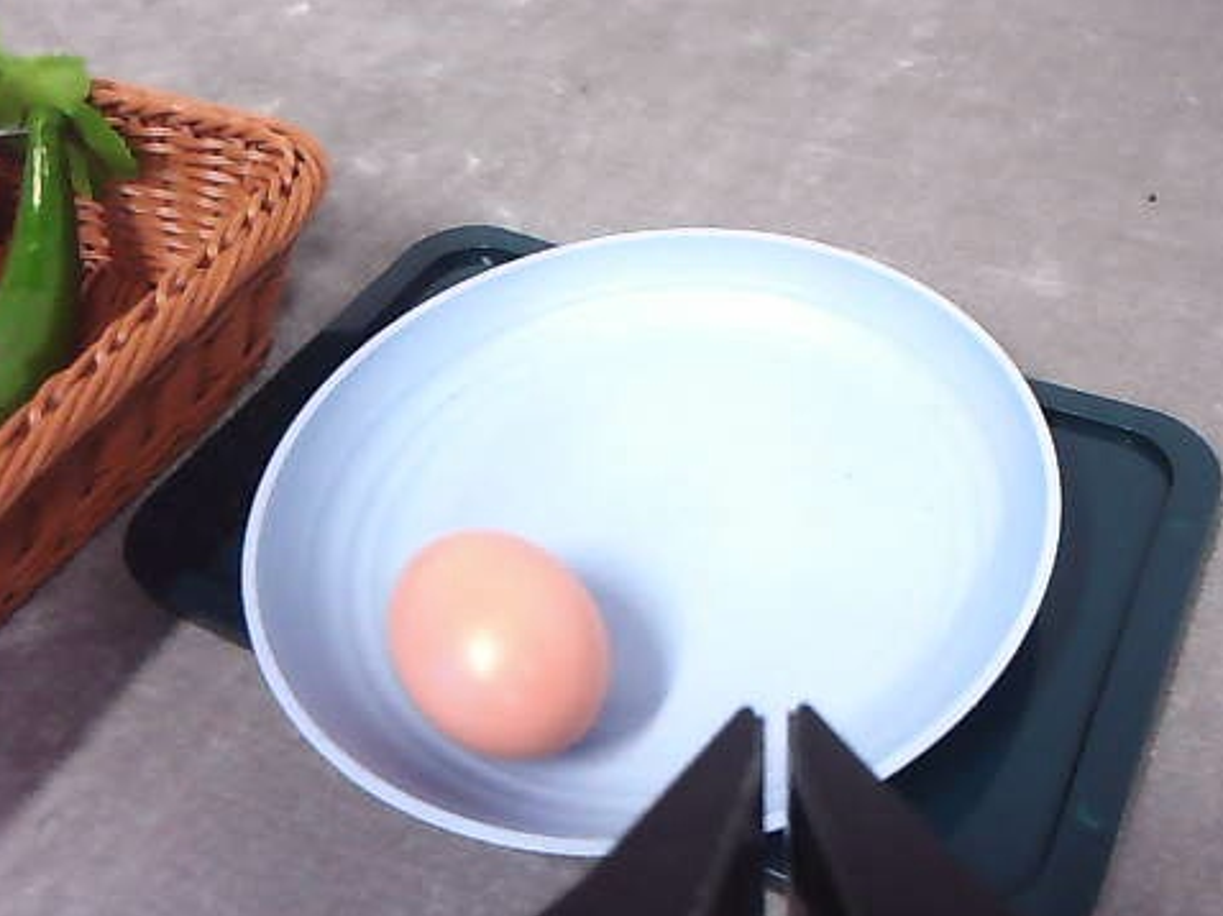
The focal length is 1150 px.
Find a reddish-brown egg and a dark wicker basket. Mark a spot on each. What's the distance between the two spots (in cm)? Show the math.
Reddish-brown egg: at (500, 643), depth: about 24.1 cm
Dark wicker basket: at (165, 341), depth: about 29.0 cm
Offset in the image plane: about 11.6 cm
Depth offset = 29.0 - 24.1 = 4.9 cm
Straight-line distance = sqrt(offset in the image plane^2 + depth offset^2) = sqrt(11.6^2 + 4.9^2) = 12.6 cm
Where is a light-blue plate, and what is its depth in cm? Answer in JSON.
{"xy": [776, 441], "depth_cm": 32.3}
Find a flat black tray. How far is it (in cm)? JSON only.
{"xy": [1121, 623], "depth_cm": 28.3}
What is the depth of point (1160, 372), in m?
0.344
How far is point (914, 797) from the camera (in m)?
0.257
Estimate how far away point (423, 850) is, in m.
0.260
